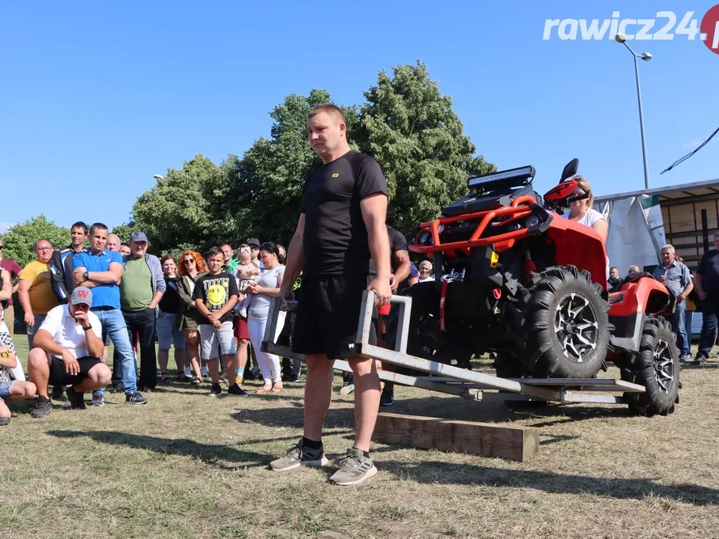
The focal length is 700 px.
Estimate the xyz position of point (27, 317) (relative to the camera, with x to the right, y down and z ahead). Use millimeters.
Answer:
(-3703, 531, 7801)

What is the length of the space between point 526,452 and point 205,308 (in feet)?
15.9

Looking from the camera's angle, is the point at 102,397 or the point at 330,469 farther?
the point at 102,397

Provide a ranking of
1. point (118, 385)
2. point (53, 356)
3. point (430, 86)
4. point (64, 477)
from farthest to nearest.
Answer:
point (430, 86) > point (118, 385) > point (53, 356) > point (64, 477)

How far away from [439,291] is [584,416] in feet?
5.77

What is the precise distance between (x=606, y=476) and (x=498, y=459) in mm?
663

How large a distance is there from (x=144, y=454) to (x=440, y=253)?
2.42 metres

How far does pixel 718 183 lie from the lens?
1388 cm

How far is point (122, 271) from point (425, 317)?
13.0ft

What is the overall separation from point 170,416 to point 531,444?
334 cm

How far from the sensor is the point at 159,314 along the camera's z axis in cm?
1013

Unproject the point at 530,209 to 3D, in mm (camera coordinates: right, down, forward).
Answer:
(1165, -409, 4799)

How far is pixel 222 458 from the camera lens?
4215 mm

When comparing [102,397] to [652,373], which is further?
[102,397]

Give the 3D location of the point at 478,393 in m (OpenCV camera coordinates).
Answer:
(0.83, 0.87, 4.92)

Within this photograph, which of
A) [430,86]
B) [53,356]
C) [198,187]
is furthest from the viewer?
[198,187]

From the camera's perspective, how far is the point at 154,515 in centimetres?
305

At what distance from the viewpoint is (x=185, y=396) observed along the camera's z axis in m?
7.68

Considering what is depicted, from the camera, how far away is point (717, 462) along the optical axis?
3.98m

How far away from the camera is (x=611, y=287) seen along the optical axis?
6.64m

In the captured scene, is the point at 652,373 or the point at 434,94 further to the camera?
the point at 434,94

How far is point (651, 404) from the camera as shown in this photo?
18.1 ft

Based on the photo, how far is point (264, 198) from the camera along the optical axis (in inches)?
1512
